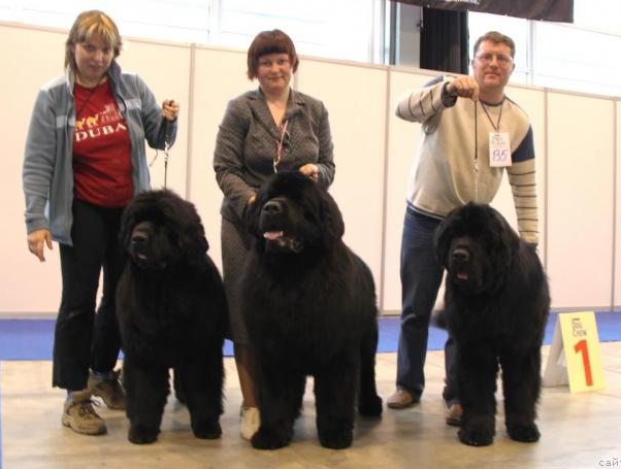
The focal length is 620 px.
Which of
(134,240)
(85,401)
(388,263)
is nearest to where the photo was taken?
(134,240)

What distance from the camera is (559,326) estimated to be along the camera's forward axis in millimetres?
4112

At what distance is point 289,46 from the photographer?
9.61 feet

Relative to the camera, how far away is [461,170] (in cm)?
324

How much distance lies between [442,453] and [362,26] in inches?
279

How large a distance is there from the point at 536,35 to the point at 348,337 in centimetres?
847

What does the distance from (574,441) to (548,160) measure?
6.07 m

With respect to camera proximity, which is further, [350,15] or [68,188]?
[350,15]

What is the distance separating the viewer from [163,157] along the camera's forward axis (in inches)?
258

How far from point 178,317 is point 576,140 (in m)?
7.37

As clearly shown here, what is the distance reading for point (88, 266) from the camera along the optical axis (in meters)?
2.91

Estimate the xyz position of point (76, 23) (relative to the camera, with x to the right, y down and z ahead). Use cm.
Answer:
(-106, -96, 279)

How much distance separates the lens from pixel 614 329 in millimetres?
7064

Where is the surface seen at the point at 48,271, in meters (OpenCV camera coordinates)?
(-2.66, 0.38, 6.25)

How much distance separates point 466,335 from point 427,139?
1.18 meters

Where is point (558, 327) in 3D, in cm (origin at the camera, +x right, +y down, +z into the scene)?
(165, 62, 414)

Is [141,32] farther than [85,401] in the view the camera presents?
Yes

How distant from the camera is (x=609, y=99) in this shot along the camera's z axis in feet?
28.4

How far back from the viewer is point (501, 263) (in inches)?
104

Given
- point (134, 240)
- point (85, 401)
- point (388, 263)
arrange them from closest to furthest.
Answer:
point (134, 240) < point (85, 401) < point (388, 263)

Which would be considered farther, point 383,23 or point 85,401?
point 383,23

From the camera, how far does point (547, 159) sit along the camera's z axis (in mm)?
8289

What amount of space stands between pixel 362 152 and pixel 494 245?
15.9ft
